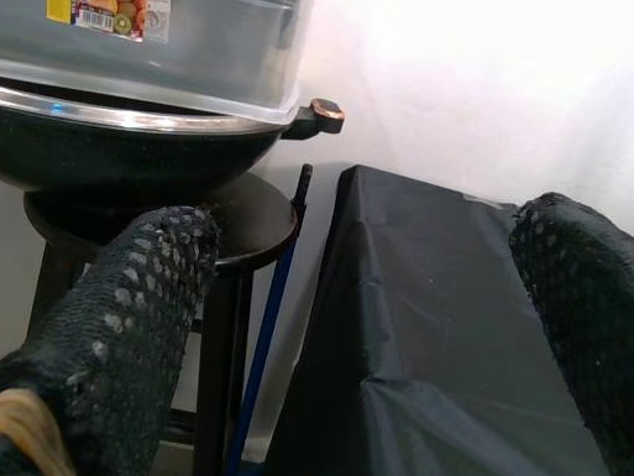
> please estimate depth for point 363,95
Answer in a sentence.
Relative to the camera, point 363,95 sits at a depth of 27.0 in.
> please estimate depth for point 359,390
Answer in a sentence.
Relative to the camera, point 359,390 sits at a depth of 11.7 in.
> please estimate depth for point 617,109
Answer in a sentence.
Relative to the camera, point 617,109 sits at a depth of 27.0 in.
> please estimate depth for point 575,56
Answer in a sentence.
Relative to the camera, point 575,56 sits at a depth of 25.9 in.
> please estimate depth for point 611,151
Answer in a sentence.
Relative to the camera, point 611,151 sits at a depth of 28.0 in.
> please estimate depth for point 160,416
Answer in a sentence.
Relative to the camera, point 160,416 sits at a depth of 3.0 in.
